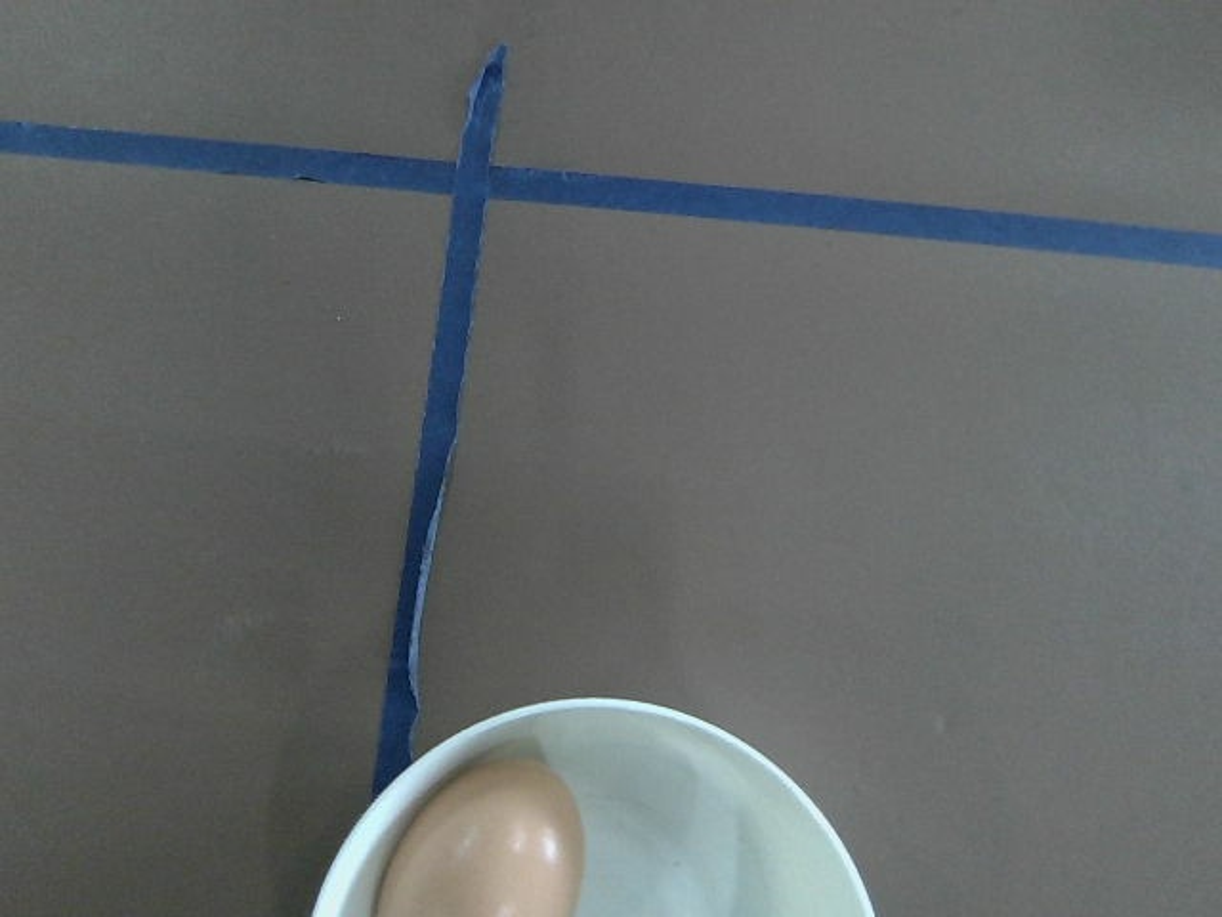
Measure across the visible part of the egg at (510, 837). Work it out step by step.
Actual size: about 4.1 cm
Endpoints: (403, 837), (583, 837)
Size in the image = 583 - 403 = 180 px
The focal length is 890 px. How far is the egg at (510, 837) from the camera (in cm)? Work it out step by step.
Distance = focal length * actual size / size in the image = 890 * 4.1 / 180 = 20.3 cm
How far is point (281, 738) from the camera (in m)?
0.24
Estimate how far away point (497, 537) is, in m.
0.24
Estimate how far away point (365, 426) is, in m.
0.25
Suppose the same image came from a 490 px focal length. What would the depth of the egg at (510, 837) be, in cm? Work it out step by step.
Distance = focal length * actual size / size in the image = 490 * 4.1 / 180 = 11.2 cm
